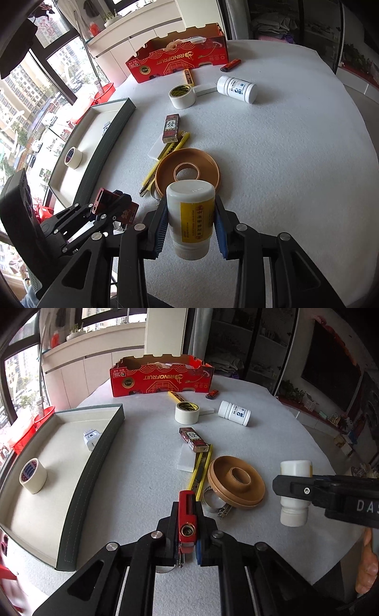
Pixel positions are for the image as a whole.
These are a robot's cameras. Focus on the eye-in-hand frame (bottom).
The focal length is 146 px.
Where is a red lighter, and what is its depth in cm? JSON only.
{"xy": [187, 516], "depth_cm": 8.1}
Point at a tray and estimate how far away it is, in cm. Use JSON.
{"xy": [92, 459], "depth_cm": 16.2}
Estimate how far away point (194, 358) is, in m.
0.445
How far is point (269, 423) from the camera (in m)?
0.335
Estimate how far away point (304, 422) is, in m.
1.603
